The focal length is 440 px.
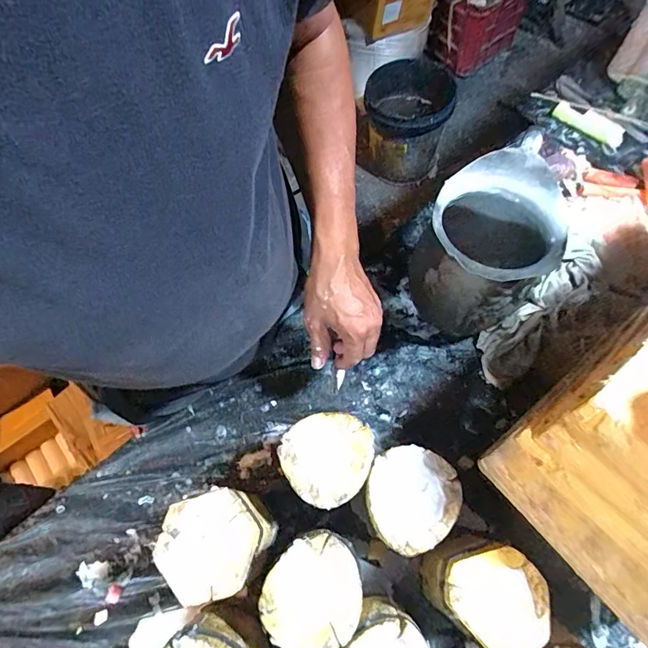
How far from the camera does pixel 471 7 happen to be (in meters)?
1.60

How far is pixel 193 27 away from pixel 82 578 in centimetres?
59.9

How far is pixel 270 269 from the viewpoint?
1.179 feet

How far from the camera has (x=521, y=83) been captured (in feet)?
5.83

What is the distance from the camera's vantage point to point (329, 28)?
1.321ft

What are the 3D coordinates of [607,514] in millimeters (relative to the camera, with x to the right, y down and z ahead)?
(225, 151, 349)

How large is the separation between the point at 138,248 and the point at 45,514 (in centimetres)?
48.1

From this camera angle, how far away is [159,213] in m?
0.25

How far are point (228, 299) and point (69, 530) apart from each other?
42.6 cm

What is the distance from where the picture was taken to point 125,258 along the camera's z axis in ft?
0.83

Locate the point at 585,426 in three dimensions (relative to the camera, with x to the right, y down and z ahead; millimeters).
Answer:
(184, 72, 308)

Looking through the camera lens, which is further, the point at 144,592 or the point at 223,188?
the point at 144,592

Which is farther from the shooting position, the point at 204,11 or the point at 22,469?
the point at 22,469

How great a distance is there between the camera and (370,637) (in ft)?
1.22

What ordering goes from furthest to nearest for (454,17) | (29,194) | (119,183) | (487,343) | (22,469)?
(454,17), (22,469), (487,343), (119,183), (29,194)

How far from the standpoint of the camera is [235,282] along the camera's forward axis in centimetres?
32.9

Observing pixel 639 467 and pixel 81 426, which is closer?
pixel 639 467

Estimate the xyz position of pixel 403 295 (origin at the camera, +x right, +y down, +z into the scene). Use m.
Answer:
(0.118, -0.042, 0.653)

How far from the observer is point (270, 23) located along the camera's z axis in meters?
0.24

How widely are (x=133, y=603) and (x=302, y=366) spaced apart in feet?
1.15

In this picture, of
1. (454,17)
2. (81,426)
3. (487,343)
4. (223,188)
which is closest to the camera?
(223,188)

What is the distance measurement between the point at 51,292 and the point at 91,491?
1.397 ft

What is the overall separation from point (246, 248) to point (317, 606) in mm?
310
